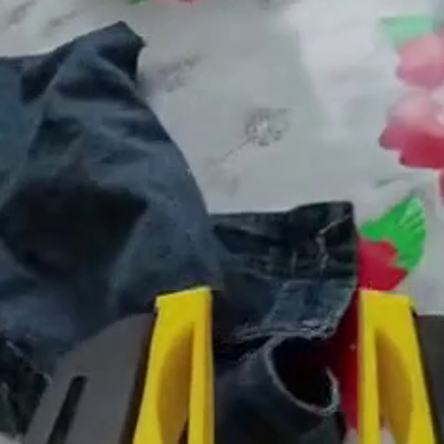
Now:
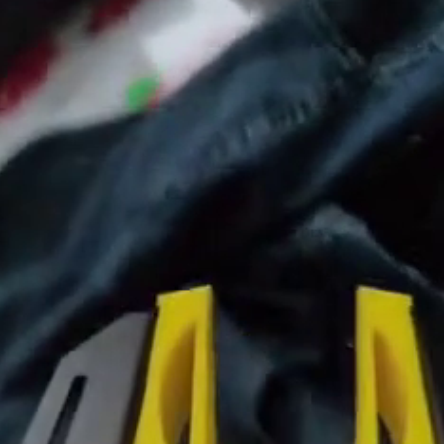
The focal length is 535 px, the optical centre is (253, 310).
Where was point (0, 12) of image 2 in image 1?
out of view
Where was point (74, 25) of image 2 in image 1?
out of view
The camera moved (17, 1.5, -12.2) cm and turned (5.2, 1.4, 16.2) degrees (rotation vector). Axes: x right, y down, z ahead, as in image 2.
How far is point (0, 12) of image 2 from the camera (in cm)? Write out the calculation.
In image 1: out of view, so can't triangulate
Estimated depth: about 63.5 cm
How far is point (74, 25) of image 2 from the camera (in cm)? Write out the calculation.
In image 1: out of view, so can't triangulate
Estimated depth: about 66.2 cm
